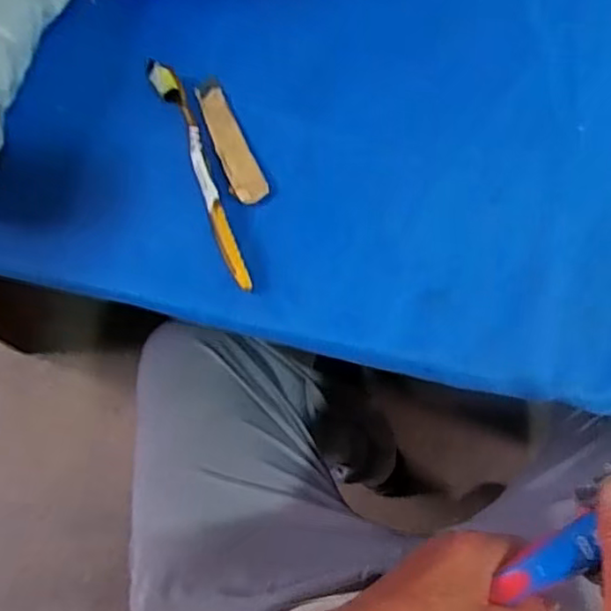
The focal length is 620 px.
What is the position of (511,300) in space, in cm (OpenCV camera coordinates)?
(14.3, -0.2, 41.2)

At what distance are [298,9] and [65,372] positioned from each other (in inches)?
31.78

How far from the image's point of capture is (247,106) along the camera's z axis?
506 mm

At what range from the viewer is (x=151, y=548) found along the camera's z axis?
1.595 ft

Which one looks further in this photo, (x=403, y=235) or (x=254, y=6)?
(x=254, y=6)

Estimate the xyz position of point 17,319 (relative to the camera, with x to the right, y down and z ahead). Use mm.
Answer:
(-428, 38, 1083)

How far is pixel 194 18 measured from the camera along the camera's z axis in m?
0.54

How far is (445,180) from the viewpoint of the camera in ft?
1.52

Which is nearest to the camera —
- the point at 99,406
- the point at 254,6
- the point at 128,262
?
the point at 128,262

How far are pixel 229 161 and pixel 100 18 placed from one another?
0.16 metres

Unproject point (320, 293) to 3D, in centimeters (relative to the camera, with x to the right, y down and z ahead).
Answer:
(1.5, -0.4, 44.0)

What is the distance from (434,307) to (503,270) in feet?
0.18

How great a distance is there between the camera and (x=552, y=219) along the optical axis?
17.10 inches

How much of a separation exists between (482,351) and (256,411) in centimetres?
22.9

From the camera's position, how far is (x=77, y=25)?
1.796 feet

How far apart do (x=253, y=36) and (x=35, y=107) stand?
0.17 metres

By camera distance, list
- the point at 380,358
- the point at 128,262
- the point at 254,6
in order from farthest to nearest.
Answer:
1. the point at 254,6
2. the point at 128,262
3. the point at 380,358

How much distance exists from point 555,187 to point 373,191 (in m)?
0.13

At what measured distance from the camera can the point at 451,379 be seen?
40.3 centimetres

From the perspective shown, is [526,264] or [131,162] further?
[131,162]

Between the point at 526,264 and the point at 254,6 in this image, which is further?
the point at 254,6

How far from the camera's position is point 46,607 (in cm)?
97.7

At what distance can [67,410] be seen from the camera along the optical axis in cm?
113.1
